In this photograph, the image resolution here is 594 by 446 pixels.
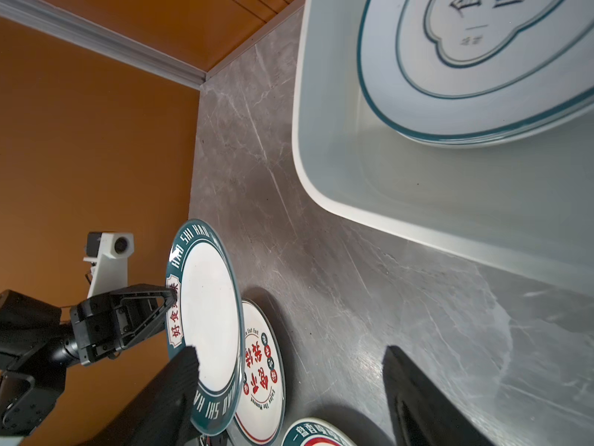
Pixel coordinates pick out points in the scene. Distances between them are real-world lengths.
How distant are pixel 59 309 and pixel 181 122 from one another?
544 millimetres

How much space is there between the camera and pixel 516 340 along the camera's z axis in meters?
0.182

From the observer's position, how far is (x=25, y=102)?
51.4cm

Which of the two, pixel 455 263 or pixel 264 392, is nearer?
pixel 455 263

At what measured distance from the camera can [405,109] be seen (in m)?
0.205

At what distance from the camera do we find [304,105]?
229 mm

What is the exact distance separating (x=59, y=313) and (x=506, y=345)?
1.560 ft

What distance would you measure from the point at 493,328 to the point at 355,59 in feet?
0.832

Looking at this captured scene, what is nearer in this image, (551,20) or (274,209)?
(551,20)

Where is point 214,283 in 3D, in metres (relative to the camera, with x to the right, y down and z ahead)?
(-0.079, 0.053, 0.239)

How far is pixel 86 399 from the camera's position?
67.7cm

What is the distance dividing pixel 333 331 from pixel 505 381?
0.159 meters

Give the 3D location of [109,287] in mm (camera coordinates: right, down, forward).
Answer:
(-243, 78, 319)

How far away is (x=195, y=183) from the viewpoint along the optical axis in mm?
702

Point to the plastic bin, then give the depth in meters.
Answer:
[442, 193], 0.214 meters

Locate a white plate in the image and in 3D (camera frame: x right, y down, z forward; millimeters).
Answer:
[500, 77], at (135, -91, 169)

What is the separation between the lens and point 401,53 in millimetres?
219

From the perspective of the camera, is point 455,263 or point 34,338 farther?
point 34,338

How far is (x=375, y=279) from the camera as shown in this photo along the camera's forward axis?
0.871 ft
